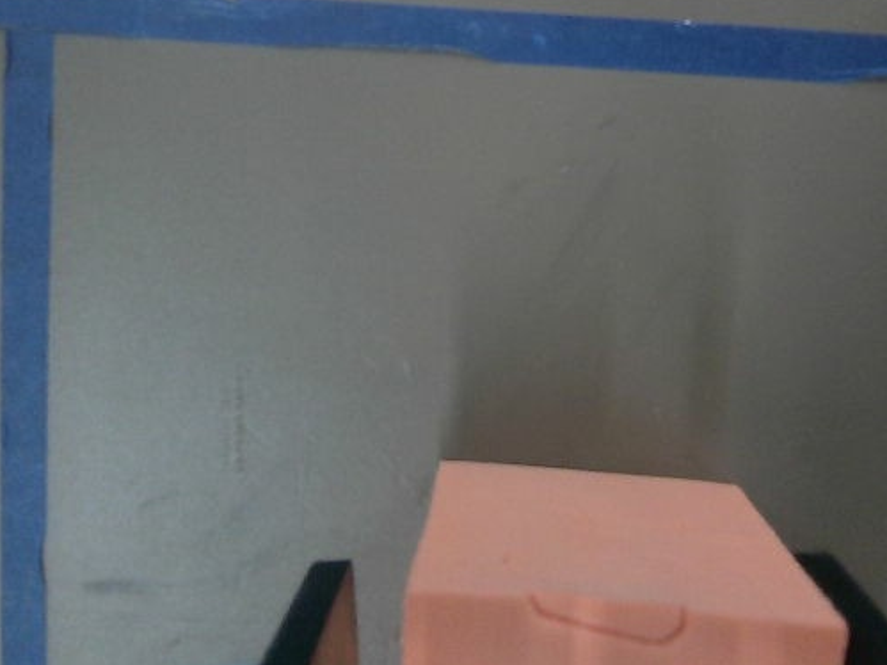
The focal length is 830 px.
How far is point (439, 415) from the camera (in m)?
0.171
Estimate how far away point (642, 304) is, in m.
0.168
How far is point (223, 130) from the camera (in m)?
0.165
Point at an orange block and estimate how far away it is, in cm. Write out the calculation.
Position in the image: (571, 589)
Edge pixels: (407, 587), (815, 587)
Span in pixels = 815 - 407 = 408 px
Physical span ≈ 6.1 cm
Depth = focal length * physical span / span in pixels = 830 * 6.1 / 408 = 12.4 cm
